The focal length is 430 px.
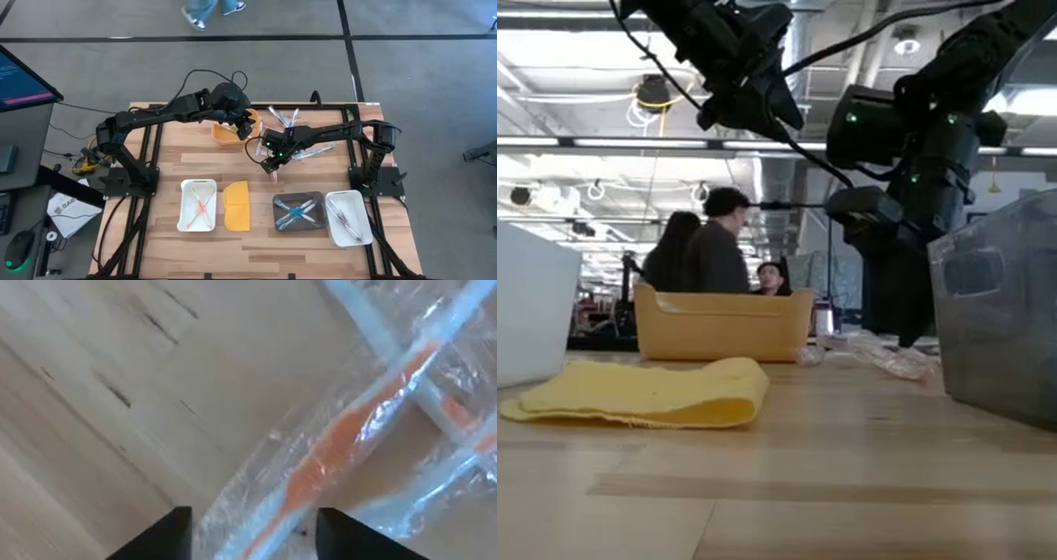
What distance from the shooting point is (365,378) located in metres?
0.121

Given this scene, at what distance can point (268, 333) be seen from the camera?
0.126 meters

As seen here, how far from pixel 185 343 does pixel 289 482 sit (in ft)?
0.175

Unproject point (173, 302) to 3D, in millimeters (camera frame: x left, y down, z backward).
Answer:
(23, -36, -131)

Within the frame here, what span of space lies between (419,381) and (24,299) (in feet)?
0.421

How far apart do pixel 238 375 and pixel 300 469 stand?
0.034 m

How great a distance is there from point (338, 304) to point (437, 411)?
0.128ft

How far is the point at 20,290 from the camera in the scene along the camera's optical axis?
0.465 feet

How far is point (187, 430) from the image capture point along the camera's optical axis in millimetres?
136

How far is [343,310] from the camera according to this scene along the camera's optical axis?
0.120m

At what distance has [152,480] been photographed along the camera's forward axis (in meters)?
0.142

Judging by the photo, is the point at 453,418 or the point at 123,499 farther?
the point at 123,499

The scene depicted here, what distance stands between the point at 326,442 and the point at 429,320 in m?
0.041

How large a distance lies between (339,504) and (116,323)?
3.53 inches

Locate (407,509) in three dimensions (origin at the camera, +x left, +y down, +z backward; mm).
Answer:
(-44, 25, -120)

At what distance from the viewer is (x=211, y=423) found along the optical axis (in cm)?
13.4

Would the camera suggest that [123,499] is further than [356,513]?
Yes

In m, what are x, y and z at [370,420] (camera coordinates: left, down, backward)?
(-0.034, 0.000, -0.121)

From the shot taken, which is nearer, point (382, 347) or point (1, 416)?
point (382, 347)

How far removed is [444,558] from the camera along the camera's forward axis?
4.87 inches

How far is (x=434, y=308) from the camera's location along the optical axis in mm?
112
